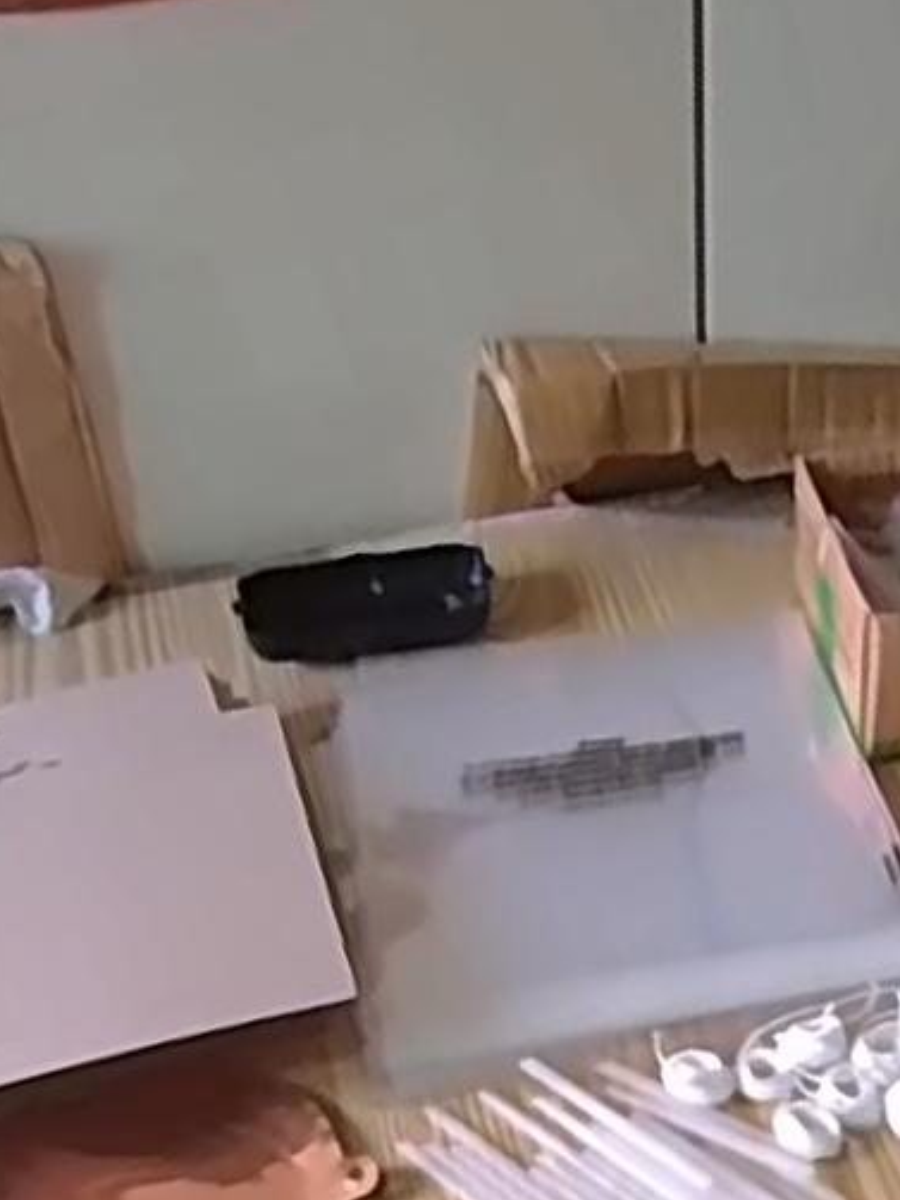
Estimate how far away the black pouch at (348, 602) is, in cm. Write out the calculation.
Endpoints: (241, 627), (493, 583)
Physical size ≈ 11.3 cm
Size in pixels = sqrt((493 - 241)^2 + (627 - 583)^2) = 256 px
Focal length ≈ 1700 px
Depth = focal length * physical size / size in pixels = 1700 * 11.3 / 256 = 75.0 cm
